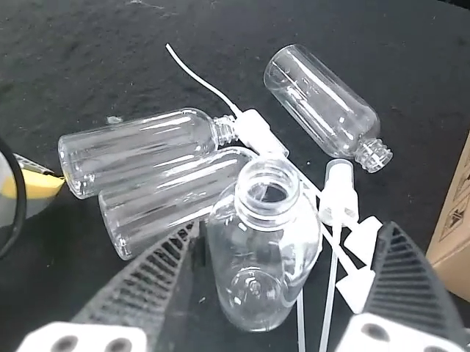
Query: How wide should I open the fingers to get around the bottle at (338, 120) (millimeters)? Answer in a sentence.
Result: The real width of the bottle at (338, 120) is roughly 39 mm.
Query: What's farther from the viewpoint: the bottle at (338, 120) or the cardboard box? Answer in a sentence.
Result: In this photo, of the bottle at (338, 120) and the cardboard box, the more distant one is the bottle.
